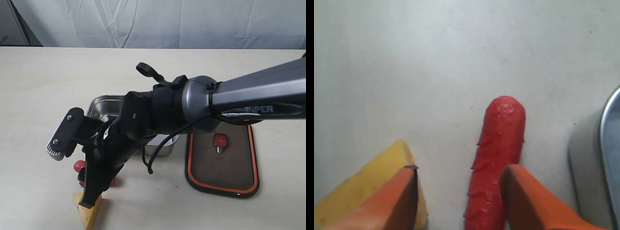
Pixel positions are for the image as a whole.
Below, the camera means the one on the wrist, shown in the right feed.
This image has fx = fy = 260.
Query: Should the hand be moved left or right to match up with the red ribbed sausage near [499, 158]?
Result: Right.
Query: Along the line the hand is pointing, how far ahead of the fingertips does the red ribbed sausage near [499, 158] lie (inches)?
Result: Approximately 1.4 inches.
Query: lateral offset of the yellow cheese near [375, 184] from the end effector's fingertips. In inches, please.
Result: Left by 1.9 inches.
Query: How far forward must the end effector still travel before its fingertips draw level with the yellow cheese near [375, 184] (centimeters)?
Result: Approximately 2.2 centimeters.
